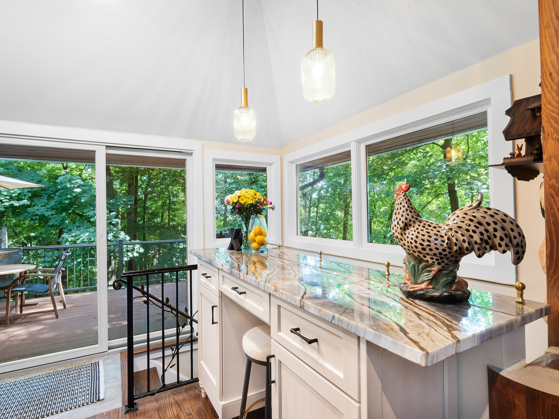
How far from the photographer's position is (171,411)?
1.83m

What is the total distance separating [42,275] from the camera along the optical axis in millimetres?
2432

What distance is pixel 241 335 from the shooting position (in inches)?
66.5

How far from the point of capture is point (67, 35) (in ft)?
6.25

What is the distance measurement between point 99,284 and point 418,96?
294cm

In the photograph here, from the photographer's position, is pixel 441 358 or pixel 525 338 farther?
pixel 525 338

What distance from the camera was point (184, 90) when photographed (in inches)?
99.7

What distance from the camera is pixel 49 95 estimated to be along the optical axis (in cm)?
216

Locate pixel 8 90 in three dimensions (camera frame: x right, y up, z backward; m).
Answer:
(-2.01, 0.88, -2.05)

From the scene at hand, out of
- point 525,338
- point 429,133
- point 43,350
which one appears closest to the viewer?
point 525,338

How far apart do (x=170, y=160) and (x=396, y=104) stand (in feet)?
6.96

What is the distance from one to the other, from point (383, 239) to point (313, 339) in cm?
153

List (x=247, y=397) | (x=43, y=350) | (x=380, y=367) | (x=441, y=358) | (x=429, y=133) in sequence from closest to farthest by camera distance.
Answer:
(x=441, y=358) < (x=380, y=367) < (x=247, y=397) < (x=429, y=133) < (x=43, y=350)

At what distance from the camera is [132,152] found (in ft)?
8.88

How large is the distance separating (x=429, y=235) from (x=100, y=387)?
8.16 ft

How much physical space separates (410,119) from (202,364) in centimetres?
216

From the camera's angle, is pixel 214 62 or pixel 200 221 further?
pixel 200 221

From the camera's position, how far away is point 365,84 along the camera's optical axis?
2.11m

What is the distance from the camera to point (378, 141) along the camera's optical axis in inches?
90.5

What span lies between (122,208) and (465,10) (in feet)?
9.40

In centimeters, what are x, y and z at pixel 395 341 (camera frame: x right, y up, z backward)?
(24, -28, -63)

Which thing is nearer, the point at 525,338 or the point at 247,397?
the point at 525,338

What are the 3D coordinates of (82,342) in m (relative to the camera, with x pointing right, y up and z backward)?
(-1.76, -1.19, -2.49)
